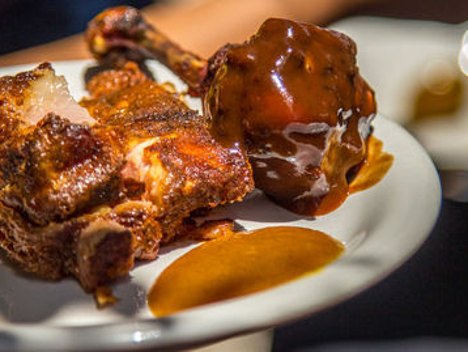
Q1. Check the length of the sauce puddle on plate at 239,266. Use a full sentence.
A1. Taking its longest dimension, the sauce puddle on plate at 239,266 measures about 0.065 m.

